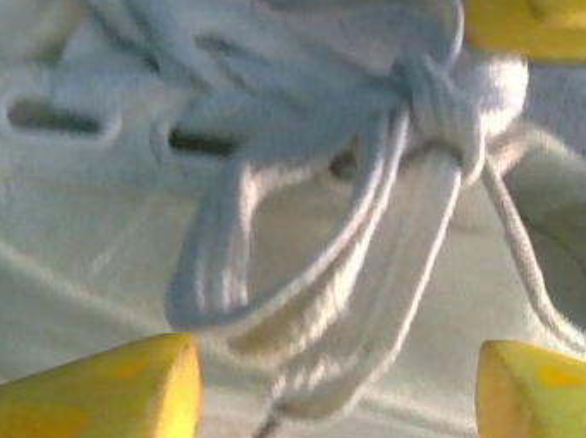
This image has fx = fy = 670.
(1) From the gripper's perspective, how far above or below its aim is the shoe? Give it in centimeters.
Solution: Measured in the wrist cam image, the shoe's vertical distance from the end effector's aim line is 1.0 centimetres up.
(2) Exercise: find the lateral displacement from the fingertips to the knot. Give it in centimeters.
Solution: The lateral offset of the knot from the gripper fingertips is 1.8 centimetres right.
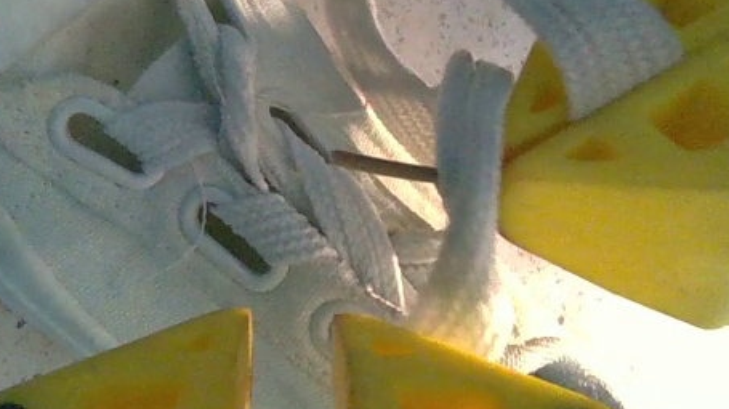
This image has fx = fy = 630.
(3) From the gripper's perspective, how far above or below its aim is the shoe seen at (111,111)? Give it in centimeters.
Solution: Measured in the wrist cam image, the shoe seen at (111,111)'s vertical distance from the end effector's aim line is 1.9 centimetres up.
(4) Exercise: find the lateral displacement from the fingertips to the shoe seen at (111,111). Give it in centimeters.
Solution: The lateral offset of the shoe seen at (111,111) from the gripper fingertips is 3.5 centimetres left.
